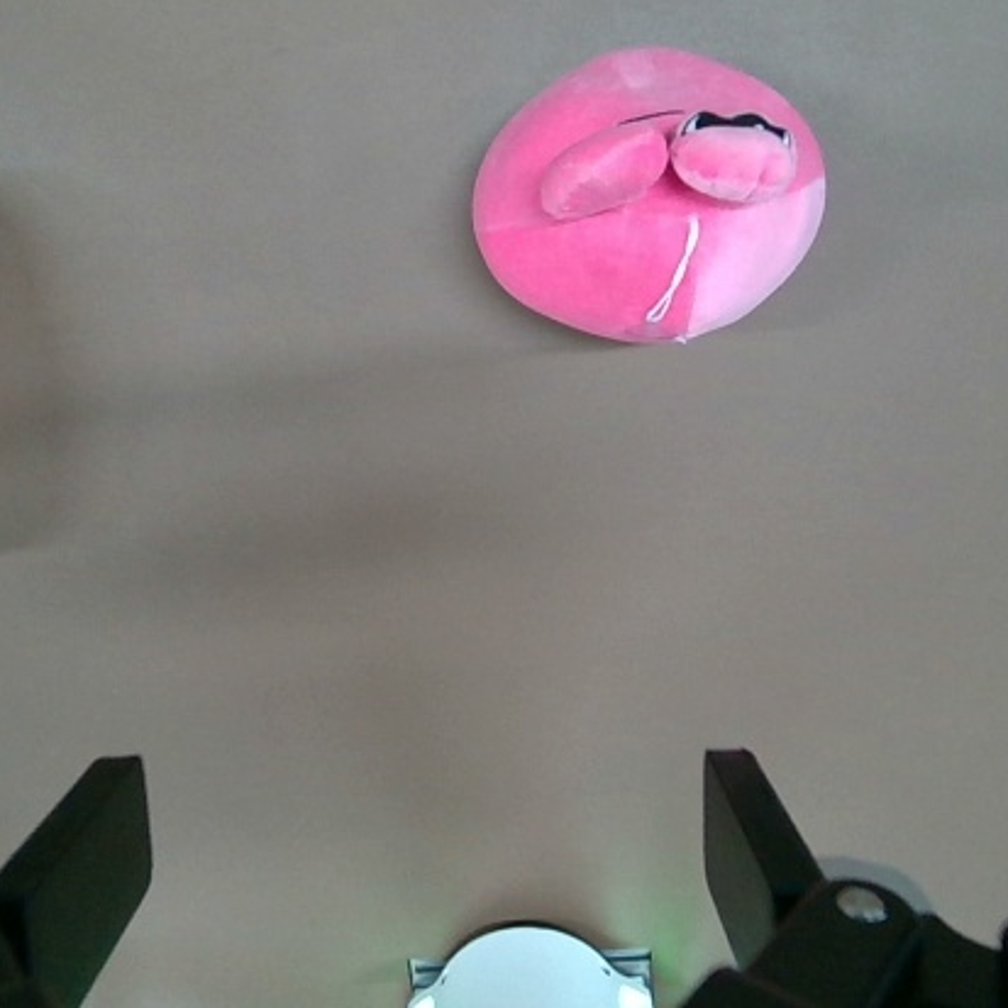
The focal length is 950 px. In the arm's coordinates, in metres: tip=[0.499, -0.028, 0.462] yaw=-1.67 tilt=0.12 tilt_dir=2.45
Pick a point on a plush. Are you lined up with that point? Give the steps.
Plush: pixel (648, 201)
Spot straight below the gripper: (513, 365)
Gap right in the picture: about 0.068 m
Gap up in the picture: about 0.100 m
Picture right, in the arm's axes = (cos(yaw), sin(yaw)) = (cos(-1.67), sin(-1.67)) = (-0.099, -0.995)
Picture up, in the arm's axes = (-sin(yaw), cos(yaw)) = (0.995, -0.099)
Move = gap right * picture right + gap up * picture up = 0.068 * (-0.099, -0.995) + 0.100 * (0.995, -0.099) = (0.093, -0.078) m
Goal = tip + move = (0.499, -0.028) + (0.093, -0.078) = (0.592, -0.106) m
Length of the move = sqrt(0.093^2 + (-0.078)^2) = 0.121 m
Lined up (within 0.02 m)? 0.121 >= 0.02, so no
